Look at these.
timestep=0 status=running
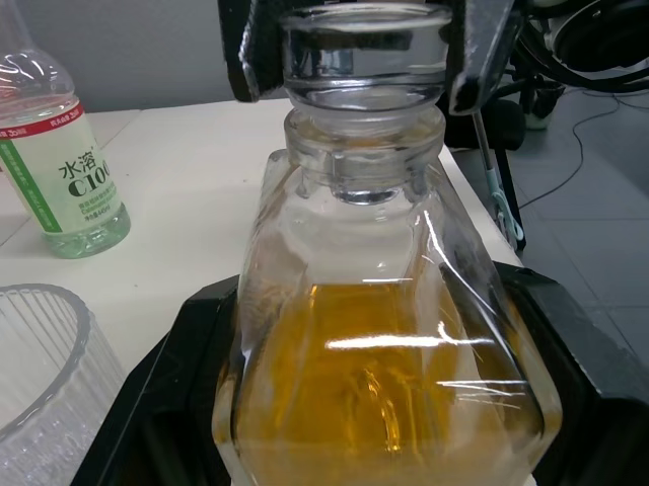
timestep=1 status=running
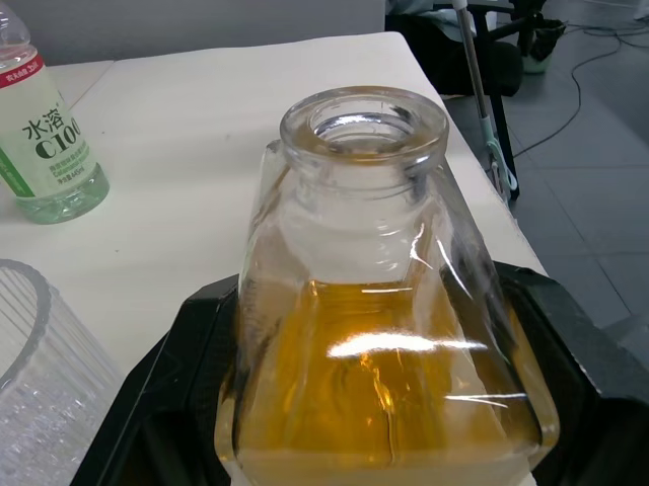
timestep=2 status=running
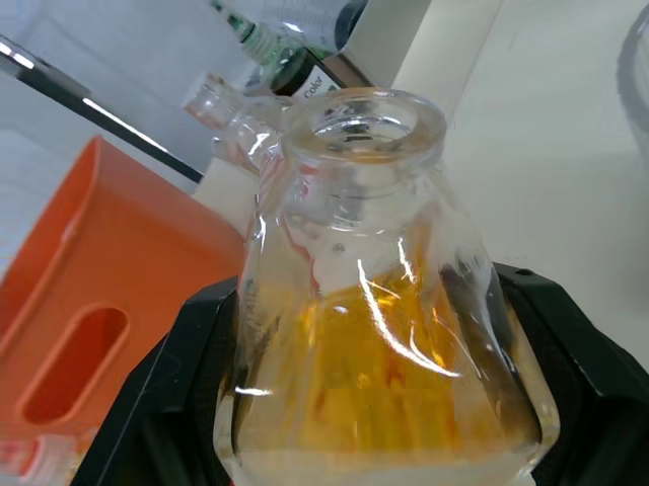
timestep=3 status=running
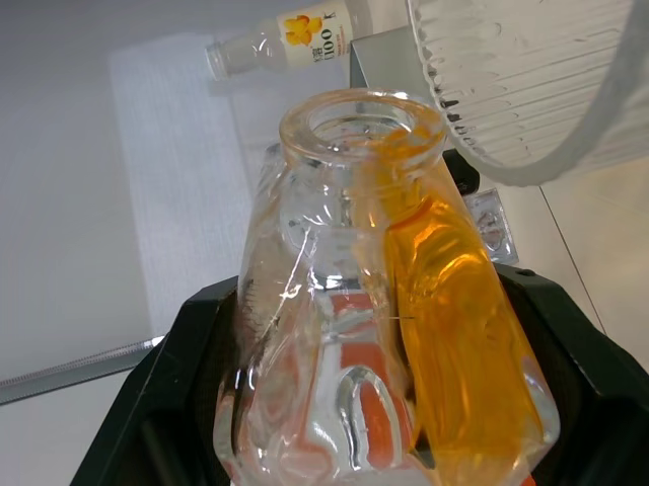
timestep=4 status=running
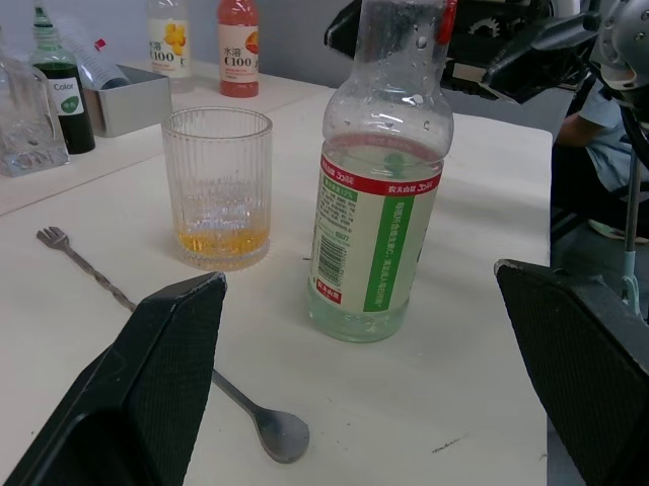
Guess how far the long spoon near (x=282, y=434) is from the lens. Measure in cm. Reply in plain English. Roughly 17.7 cm from the viewpoint.
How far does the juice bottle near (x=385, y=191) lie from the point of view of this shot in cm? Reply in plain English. It's about 18.5 cm away.
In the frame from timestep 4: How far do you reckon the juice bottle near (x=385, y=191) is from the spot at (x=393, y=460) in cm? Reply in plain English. It comes to 11.9 cm.
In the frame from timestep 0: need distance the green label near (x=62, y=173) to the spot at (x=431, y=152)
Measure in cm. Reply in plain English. Estimated: 27.8 cm.
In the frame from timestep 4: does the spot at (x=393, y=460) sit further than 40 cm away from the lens Nope.
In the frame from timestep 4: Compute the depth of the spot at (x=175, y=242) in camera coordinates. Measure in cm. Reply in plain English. Estimated at 29.9 cm.
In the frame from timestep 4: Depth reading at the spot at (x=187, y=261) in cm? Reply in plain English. I'd estimate 27.9 cm.
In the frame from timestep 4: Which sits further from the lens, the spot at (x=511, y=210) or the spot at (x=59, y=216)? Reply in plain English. Looks like the spot at (x=511, y=210).
